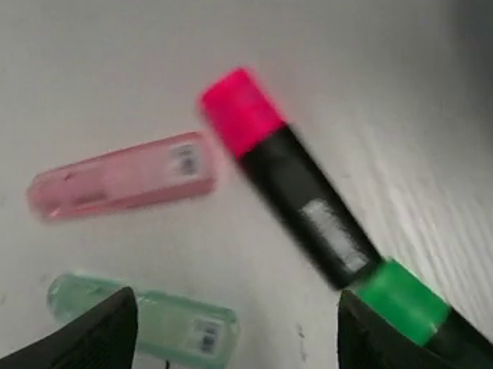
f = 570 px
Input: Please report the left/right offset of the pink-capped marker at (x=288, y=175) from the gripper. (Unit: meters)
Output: right 0.018 meters
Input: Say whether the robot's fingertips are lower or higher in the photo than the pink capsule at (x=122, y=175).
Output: lower
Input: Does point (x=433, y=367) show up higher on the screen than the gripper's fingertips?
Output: no
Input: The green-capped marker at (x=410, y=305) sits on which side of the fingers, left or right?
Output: right
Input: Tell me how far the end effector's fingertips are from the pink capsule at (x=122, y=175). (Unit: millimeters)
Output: approx. 117 millimeters
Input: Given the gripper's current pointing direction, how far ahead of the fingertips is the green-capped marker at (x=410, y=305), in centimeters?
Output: approx. 4.5 centimeters
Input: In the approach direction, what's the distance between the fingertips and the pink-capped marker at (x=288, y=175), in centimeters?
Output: approx. 9.0 centimeters
